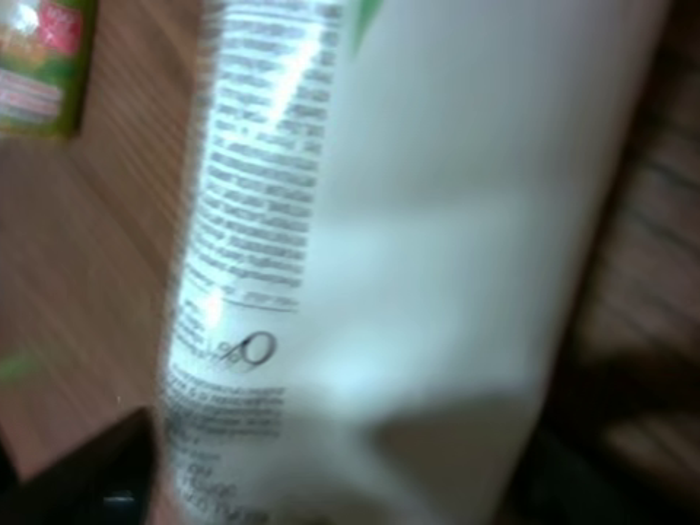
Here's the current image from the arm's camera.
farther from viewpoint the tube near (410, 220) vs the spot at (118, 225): the spot at (118, 225)
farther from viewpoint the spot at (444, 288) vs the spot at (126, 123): the spot at (126, 123)
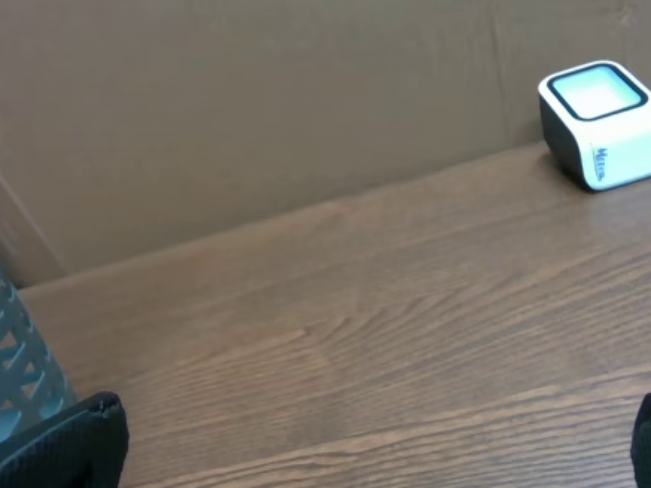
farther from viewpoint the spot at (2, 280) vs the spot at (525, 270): the spot at (525, 270)
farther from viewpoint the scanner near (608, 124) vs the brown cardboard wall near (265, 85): the brown cardboard wall
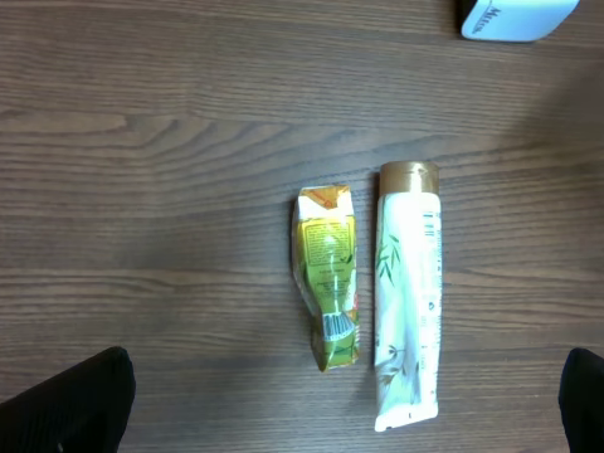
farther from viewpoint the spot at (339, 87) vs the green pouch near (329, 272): the spot at (339, 87)
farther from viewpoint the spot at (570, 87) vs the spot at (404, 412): the spot at (570, 87)
